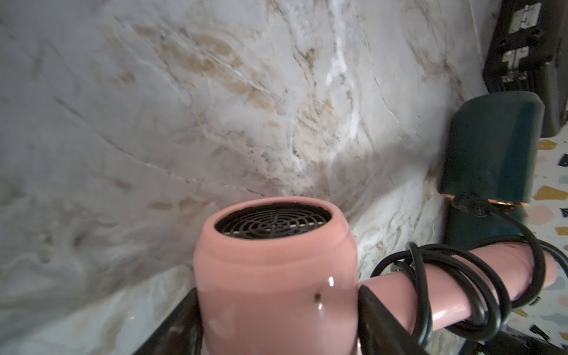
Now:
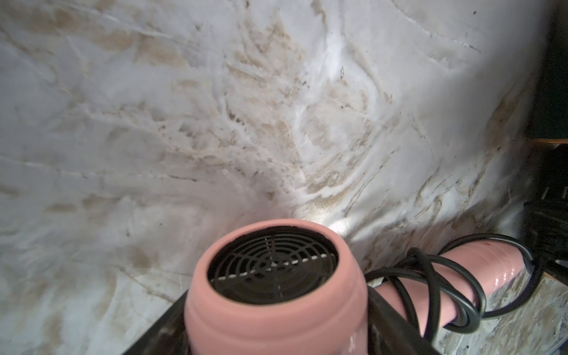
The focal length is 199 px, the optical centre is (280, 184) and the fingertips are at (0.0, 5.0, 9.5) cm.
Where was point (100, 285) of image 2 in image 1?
[169, 284]
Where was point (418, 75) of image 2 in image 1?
[393, 145]
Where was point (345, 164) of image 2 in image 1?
[352, 196]
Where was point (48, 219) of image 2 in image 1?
[146, 215]
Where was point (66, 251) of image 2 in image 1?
[151, 247]
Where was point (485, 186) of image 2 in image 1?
[422, 222]
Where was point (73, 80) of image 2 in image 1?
[202, 107]
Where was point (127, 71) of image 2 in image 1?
[238, 109]
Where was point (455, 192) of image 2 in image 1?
[407, 225]
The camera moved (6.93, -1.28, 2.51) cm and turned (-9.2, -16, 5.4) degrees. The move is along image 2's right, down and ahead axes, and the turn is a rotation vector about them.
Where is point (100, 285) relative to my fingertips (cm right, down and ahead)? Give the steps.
Match in image 1: (169, 284)
Lens distortion: small
Without the rotation = (169, 284) rotated by (9.2, 16, -5.4) degrees = (245, 245)
Parallax in x = 245 - 100 = 145 px
Pixels from centre = 245 - 280 = -35 px
Depth = (focal length * move right - pixels from centre * move ahead) / parallax = (199 * 6.93 - (-35) * 2.51) / 145 = (1379.07 - (-87.85)) / 145 = 1466.92 / 145 = 10.1 cm
Right of the camera ~ -9.1 cm
Down from the camera ~ 4.8 cm
From the fingertips = (right, down, depth) - fingertips = (-9.1, 4.8, 10.1) - (0.0, 5.0, 9.5) = (-9.1, -0.2, 0.6) cm
Between the fingers? no
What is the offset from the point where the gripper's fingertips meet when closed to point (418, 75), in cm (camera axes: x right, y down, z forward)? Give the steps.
Match in image 1: (393, 145)
Lens distortion: small
Without the rotation = (393, 145) rotated by (9.2, 16, -5.4) degrees = (486, 79)
Parallax in x = 486 - 418 = 68 px
Pixels from centre = 486 - 280 = 206 px
Depth = (focal length * move right - pixels from centre * move ahead) / parallax = (199 * 6.93 - 206 * 2.51) / 68 = (1379.07 - 517.06) / 68 = 862.01 / 68 = 12.7 cm
Right of the camera ~ 8.8 cm
Down from the camera ~ -6.5 cm
From the fingertips = (right, down, depth) - fingertips = (8.8, -6.5, 12.7) - (0.0, 5.0, 9.5) = (8.8, -11.5, 3.2) cm
Between the fingers? no
